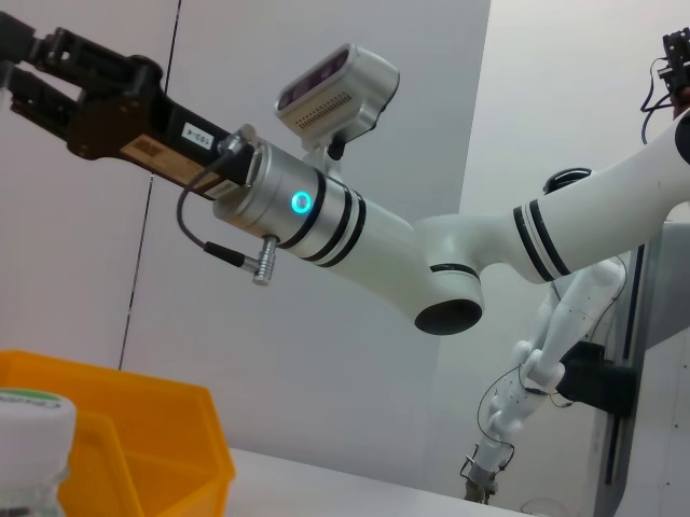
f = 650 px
[INFO] additional distance the spot at (662, 21) beyond the spot at (333, 301): 1.43 m
[INFO] additional distance the spot at (553, 499) beyond the spot at (91, 483): 1.84 m
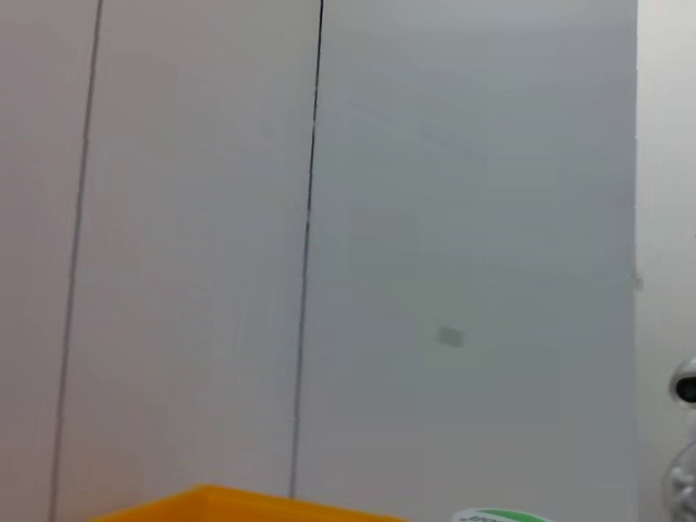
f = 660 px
[INFO] additional distance the spot at (152, 54) beyond the spot at (48, 422): 0.09 m
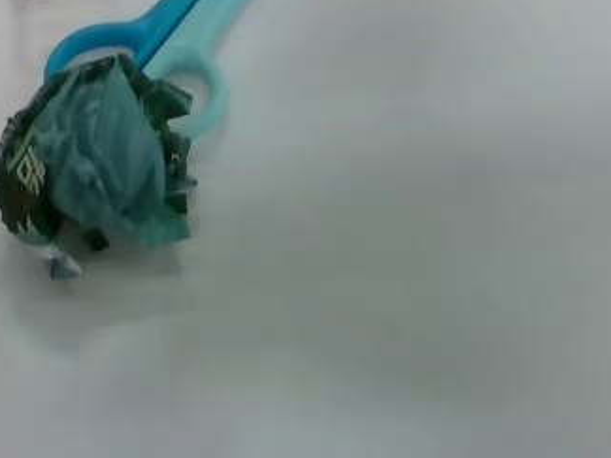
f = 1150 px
[INFO] additional distance the spot at (596, 42) beyond the spot at (404, 340): 0.06 m
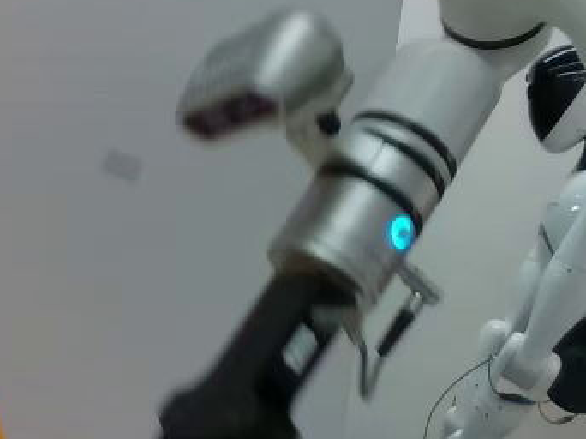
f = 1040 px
[INFO] additional distance the spot at (484, 311) beyond the spot at (268, 141): 1.54 m
